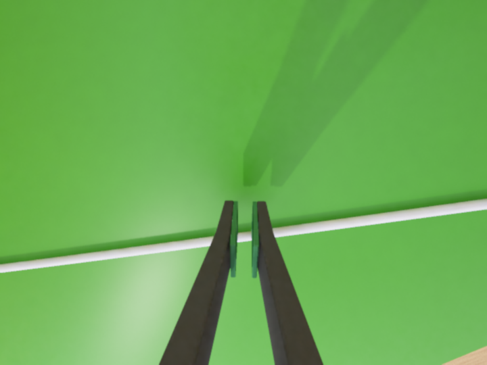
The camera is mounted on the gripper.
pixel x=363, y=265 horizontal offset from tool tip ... right by 0.088 metres
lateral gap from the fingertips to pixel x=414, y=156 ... right by 0.089 metres
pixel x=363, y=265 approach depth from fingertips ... 0.016 metres
